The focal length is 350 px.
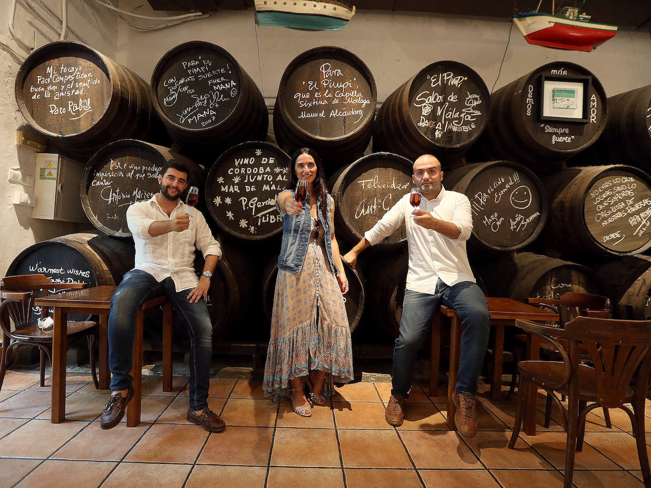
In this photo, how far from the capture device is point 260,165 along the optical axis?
2639 mm

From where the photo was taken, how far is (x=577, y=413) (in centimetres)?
155

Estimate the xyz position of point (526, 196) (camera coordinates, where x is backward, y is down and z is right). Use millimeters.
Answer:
(-2762, -357, 1525)

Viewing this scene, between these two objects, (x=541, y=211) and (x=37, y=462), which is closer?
(x=37, y=462)

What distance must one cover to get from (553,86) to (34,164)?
4.28 metres

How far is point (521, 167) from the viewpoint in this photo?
9.00 feet

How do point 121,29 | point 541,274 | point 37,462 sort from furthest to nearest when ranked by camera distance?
point 121,29 > point 541,274 > point 37,462

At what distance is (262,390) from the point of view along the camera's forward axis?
8.12 ft

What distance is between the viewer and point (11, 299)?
2.07 m

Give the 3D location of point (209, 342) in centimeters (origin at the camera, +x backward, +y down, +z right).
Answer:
(-208, 59, -69)

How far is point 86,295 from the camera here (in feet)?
6.82

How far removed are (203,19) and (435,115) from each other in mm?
2854

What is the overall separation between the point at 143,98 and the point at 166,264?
1608mm

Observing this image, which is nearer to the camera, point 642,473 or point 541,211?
point 642,473

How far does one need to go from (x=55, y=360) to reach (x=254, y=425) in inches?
47.2

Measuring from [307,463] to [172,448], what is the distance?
0.69m

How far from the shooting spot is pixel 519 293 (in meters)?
2.66

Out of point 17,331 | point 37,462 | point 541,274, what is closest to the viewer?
point 37,462

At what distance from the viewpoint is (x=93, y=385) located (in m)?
2.45

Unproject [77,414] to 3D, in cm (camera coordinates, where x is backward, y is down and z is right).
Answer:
(-205, 101, -147)

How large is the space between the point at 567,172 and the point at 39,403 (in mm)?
4174

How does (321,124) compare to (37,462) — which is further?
(321,124)

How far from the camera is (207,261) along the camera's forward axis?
7.41 ft
